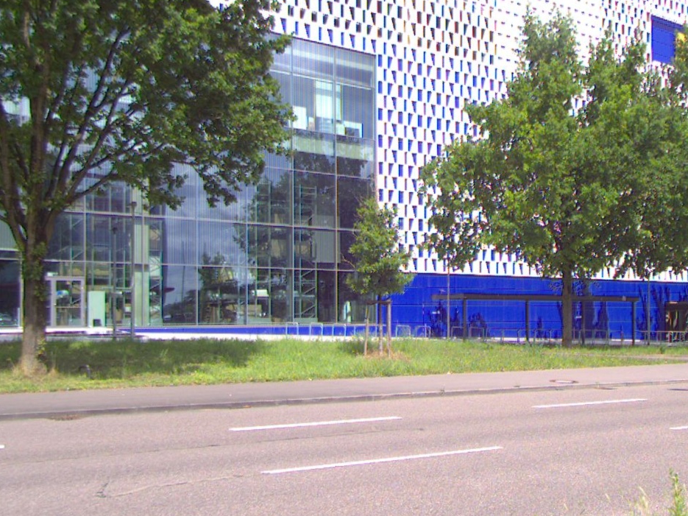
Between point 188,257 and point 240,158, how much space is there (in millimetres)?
17208

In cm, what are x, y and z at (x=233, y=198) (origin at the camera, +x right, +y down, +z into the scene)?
(-302, -157, 2035)

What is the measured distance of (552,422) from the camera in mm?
10102

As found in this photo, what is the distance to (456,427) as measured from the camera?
9.78 metres

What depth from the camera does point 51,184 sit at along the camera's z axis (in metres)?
18.9

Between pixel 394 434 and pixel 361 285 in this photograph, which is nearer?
pixel 394 434

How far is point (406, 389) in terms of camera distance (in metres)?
16.1

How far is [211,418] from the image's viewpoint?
37.6 feet

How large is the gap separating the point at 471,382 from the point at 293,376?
14.4 ft

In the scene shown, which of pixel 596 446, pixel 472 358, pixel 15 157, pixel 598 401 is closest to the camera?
pixel 596 446

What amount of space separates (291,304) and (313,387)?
23.7 m

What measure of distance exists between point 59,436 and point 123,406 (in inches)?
146

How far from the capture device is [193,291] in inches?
1454

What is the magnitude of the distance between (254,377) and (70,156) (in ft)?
27.8

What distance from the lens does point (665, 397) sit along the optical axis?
531 inches

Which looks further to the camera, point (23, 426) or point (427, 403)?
point (427, 403)

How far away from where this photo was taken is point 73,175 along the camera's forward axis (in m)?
18.4

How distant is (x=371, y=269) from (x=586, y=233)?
40.3 feet

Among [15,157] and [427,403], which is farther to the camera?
[15,157]

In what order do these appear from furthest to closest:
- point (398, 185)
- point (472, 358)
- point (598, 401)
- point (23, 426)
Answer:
point (398, 185), point (472, 358), point (598, 401), point (23, 426)

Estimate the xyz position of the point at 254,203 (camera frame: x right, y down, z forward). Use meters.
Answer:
(-6.45, -3.74, 53.36)

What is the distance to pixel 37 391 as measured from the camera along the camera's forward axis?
48.9 ft

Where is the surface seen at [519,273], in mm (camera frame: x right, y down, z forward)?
(11719, 986, 47874)
